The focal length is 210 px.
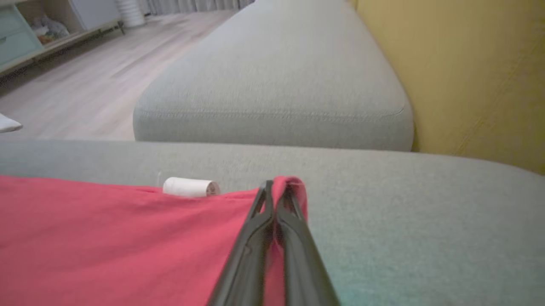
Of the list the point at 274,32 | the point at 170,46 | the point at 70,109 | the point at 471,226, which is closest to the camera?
the point at 471,226

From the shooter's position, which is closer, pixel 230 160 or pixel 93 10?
pixel 230 160

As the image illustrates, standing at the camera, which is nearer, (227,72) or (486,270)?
(486,270)

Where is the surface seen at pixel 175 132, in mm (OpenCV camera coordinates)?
(-181, -69, 387)

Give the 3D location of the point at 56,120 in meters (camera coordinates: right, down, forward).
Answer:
(-1.135, -0.258, 1.049)

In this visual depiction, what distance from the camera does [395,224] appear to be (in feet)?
0.520

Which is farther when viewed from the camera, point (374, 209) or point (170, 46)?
point (170, 46)

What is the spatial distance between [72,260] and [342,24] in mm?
778

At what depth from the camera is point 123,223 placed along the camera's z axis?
0.159 metres

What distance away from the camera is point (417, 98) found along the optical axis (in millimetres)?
376

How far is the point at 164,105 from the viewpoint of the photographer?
387mm

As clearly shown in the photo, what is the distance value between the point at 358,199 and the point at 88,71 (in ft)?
7.007

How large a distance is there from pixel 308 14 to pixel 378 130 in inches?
23.83

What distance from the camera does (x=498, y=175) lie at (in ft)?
0.678

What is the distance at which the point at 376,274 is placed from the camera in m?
0.132

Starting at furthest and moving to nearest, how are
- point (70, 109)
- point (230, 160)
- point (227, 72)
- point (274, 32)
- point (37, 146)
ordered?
point (70, 109), point (274, 32), point (227, 72), point (37, 146), point (230, 160)

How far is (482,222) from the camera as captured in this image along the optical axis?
0.159 meters

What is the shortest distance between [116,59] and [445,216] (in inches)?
88.79

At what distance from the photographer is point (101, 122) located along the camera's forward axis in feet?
3.292

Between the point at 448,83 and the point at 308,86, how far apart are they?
21.0 cm

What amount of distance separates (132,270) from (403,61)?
56.7 centimetres

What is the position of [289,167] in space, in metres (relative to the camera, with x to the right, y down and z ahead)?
(0.017, -0.002, 0.215)

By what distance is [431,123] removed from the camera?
0.343 metres
